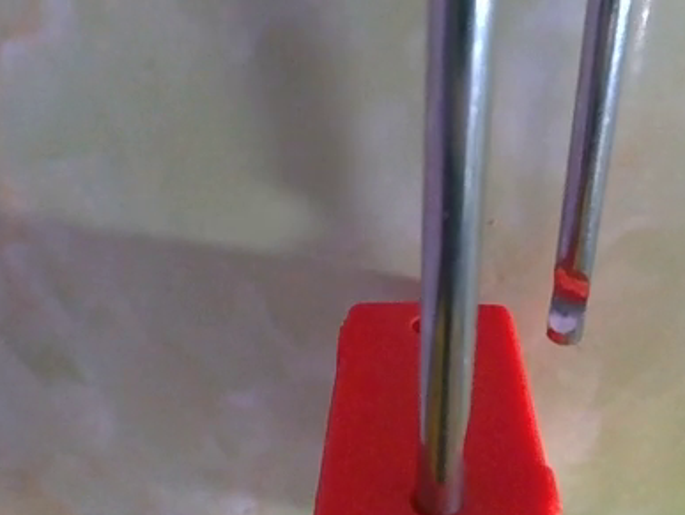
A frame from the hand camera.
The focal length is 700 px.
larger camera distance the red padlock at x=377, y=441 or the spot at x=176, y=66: the spot at x=176, y=66
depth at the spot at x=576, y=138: 0.072 m
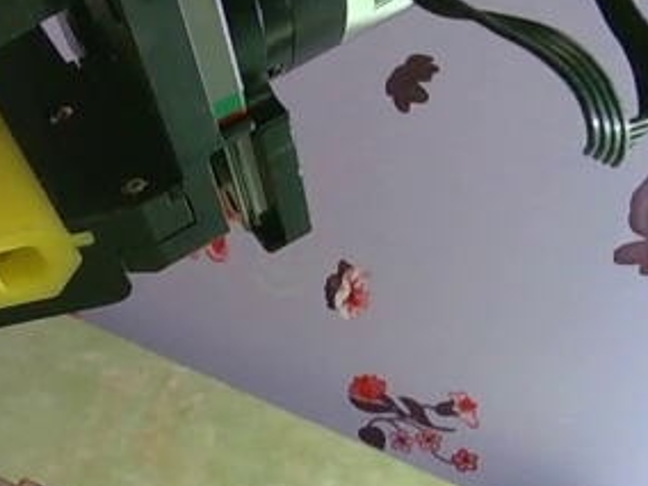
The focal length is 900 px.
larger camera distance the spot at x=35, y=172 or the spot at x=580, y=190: the spot at x=580, y=190
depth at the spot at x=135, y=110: 0.149 m
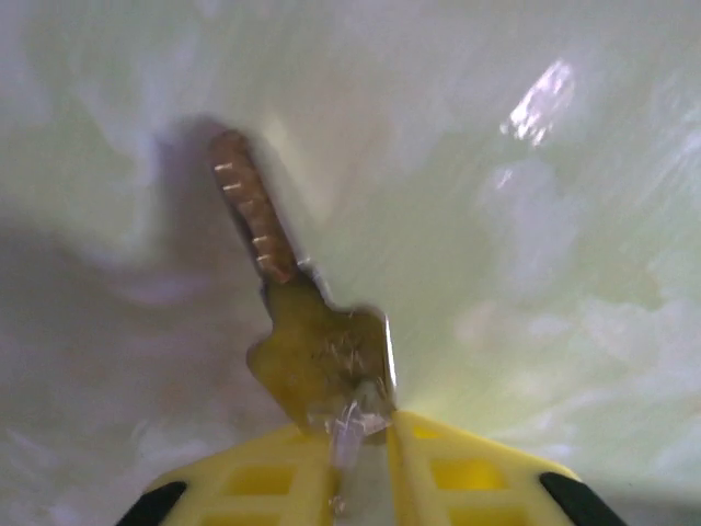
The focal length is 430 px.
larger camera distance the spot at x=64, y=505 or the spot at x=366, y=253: the spot at x=64, y=505
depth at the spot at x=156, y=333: 0.080 m
